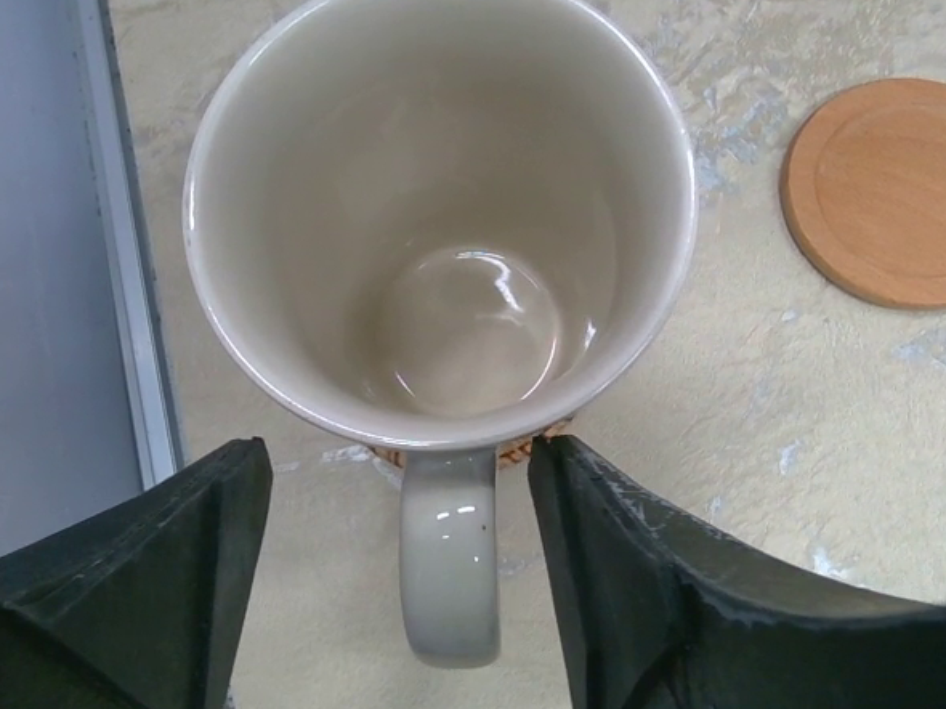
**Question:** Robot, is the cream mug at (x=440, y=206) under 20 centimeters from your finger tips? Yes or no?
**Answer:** yes

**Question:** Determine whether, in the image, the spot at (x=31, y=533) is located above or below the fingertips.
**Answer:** below

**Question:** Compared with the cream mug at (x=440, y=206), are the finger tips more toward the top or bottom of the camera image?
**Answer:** bottom

